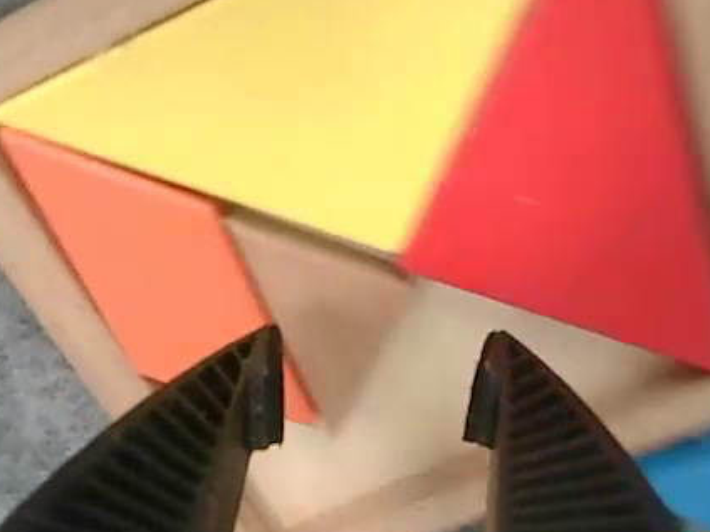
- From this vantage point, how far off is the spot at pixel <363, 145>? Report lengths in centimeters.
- About 11.9 centimeters.
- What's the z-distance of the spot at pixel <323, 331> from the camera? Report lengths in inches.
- About 5.3 inches.
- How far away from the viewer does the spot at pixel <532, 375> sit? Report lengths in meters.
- About 0.112 meters.
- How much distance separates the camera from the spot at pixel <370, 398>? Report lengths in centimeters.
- About 15.2 centimeters.
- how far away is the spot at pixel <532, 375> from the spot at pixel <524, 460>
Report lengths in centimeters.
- About 1.8 centimeters.
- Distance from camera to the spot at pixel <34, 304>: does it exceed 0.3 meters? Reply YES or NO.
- NO.
